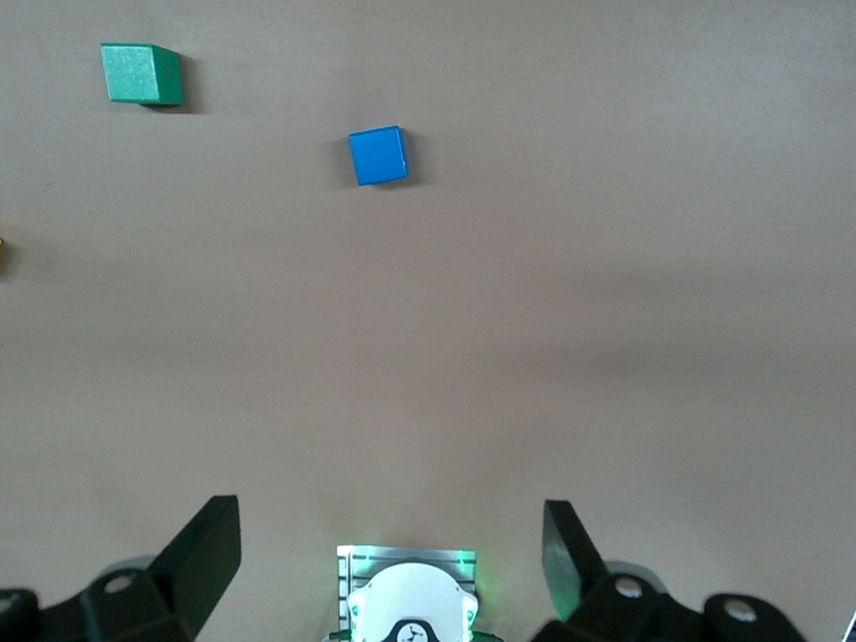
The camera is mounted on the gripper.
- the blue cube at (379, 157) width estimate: 0.054 m.
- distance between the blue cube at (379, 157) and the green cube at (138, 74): 0.234 m.
